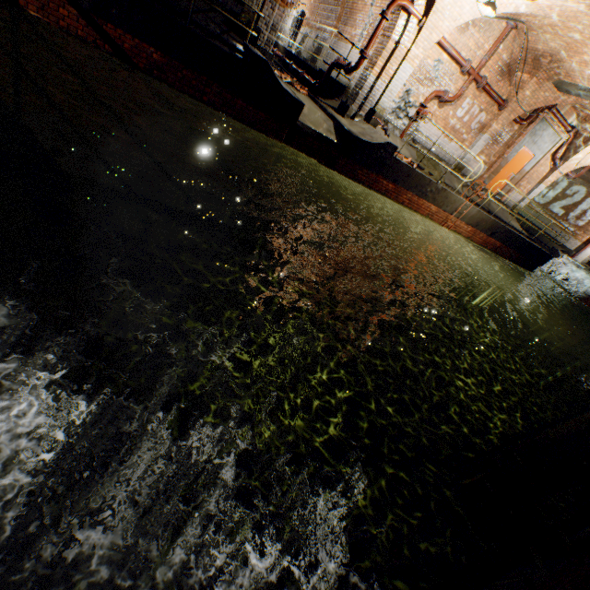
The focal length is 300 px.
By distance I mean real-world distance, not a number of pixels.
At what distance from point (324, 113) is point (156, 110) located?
18.0 ft

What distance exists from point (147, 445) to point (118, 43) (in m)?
8.09

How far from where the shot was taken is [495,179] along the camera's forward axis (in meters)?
14.0

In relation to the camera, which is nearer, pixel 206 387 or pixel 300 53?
pixel 206 387

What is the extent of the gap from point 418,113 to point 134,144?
9.56 m

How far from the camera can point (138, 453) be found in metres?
5.09

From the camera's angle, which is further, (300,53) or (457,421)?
(300,53)

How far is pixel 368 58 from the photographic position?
30.0ft

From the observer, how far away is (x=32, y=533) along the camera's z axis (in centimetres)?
377

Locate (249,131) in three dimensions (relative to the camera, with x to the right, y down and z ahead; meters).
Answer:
(-1.24, -4.44, 8.00)

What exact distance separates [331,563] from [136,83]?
34.1ft

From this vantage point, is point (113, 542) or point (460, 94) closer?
point (113, 542)

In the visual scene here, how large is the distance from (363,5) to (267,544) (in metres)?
17.5

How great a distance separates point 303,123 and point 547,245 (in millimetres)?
21548

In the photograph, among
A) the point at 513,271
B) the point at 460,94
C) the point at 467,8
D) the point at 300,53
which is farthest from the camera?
the point at 300,53

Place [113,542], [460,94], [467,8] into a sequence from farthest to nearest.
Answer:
1. [460,94]
2. [467,8]
3. [113,542]

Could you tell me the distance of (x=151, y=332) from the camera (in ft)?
22.4

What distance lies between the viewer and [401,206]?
1084 cm

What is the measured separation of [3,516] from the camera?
3818 millimetres

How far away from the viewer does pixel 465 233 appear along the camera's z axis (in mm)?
12938

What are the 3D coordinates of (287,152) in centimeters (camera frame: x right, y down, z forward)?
(-23, -426, 883)

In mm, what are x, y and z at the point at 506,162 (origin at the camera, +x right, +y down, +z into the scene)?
(9598, -6001, 13383)

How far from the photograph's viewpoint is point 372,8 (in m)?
11.2
